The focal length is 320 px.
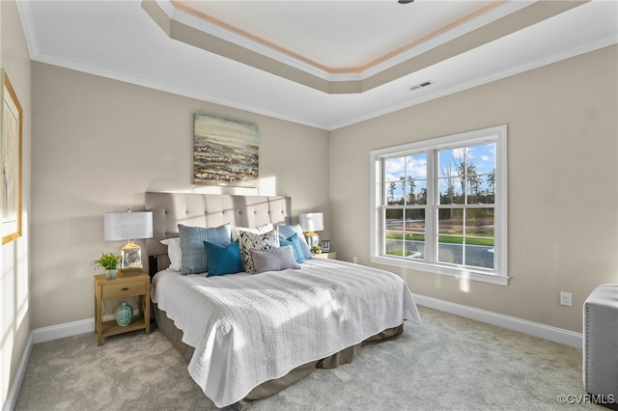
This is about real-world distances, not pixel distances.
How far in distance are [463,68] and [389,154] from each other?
1480mm

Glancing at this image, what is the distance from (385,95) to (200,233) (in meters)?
2.69

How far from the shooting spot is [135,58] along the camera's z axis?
2.98 metres

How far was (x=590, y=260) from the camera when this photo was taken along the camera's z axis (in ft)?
9.06

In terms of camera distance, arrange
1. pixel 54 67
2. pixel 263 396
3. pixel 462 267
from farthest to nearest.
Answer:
pixel 462 267
pixel 54 67
pixel 263 396

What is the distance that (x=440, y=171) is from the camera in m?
3.94

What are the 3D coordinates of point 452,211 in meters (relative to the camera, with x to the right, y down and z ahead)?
(1.72, 0.08, 3.82)

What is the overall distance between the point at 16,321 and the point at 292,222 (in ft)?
10.4

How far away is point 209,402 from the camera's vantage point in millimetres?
2004

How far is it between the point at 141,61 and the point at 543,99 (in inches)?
151

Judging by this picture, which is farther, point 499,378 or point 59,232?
point 59,232

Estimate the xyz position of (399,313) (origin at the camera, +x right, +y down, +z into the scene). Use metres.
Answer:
(0.82, 0.98, 2.91)

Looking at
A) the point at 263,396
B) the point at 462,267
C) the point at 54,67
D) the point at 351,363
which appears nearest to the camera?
the point at 263,396

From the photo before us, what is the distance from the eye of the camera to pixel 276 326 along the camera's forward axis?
6.76 feet

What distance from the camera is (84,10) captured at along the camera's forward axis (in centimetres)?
232

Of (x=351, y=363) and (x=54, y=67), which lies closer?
(x=351, y=363)

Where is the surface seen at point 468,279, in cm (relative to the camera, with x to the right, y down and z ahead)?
(179, 83, 356)

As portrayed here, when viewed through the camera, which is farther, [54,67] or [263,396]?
[54,67]

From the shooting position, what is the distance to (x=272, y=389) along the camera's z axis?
6.78ft

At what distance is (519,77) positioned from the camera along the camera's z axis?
125 inches

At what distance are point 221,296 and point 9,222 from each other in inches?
52.3

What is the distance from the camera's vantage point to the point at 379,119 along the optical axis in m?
4.51

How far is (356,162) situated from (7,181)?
12.8 ft
